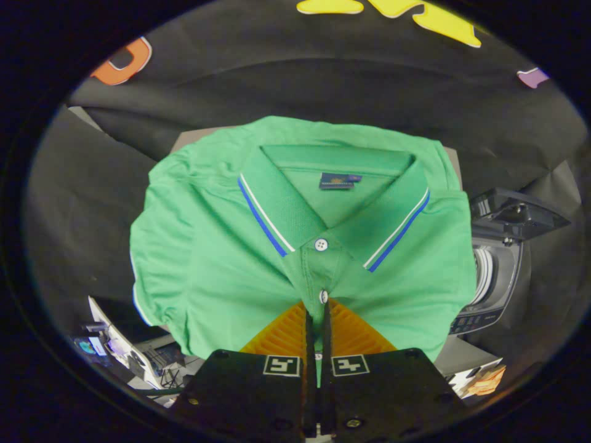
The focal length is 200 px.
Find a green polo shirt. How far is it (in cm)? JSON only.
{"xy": [217, 258], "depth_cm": 15.1}
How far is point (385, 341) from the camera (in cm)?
8.2
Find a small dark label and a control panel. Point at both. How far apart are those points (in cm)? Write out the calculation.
Small dark label: at (340, 180), depth ≈ 15.6 cm
Control panel: at (472, 321), depth ≈ 35.7 cm
Difference across the image ≈ 53.9 cm
Depth difference = 35.7 - 15.6 = 20.1 cm
Distance = √(difference across the image² + depth difference²) = √(53.9² + 20.1²) = 57.5 cm
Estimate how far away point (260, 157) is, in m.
0.16
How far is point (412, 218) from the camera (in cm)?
15.0
